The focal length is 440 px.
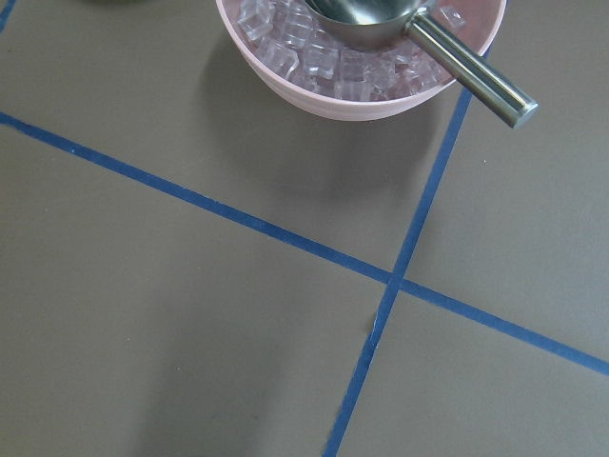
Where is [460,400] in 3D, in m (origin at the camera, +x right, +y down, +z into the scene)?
(0.121, 0.136, 0.344)

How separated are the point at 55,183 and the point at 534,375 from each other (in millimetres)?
417

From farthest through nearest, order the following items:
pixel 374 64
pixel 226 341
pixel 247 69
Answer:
pixel 247 69, pixel 226 341, pixel 374 64

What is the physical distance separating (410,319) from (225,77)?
25.6 cm

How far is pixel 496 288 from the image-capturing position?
359 millimetres

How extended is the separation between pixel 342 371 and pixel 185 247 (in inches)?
6.30

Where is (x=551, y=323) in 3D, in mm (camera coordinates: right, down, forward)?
(199, 78, 355)

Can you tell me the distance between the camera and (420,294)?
35.6 centimetres

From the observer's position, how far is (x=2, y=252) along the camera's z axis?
0.352m

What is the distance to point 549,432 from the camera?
1.125ft

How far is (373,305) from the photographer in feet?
1.161

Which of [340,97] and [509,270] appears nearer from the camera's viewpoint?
[340,97]

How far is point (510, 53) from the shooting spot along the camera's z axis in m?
0.391

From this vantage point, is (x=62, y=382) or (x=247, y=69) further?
(x=247, y=69)

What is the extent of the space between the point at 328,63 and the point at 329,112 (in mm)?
46

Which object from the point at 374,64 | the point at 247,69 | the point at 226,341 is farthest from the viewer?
the point at 247,69

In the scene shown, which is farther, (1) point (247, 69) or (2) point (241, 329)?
(1) point (247, 69)

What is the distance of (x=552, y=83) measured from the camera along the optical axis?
0.388 metres

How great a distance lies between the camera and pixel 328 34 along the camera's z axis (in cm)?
31.8

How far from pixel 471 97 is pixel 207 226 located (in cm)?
25.2

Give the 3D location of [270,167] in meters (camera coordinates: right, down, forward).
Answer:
(-0.029, -0.050, 0.369)

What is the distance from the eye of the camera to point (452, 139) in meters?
0.377

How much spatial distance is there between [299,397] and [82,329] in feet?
0.583
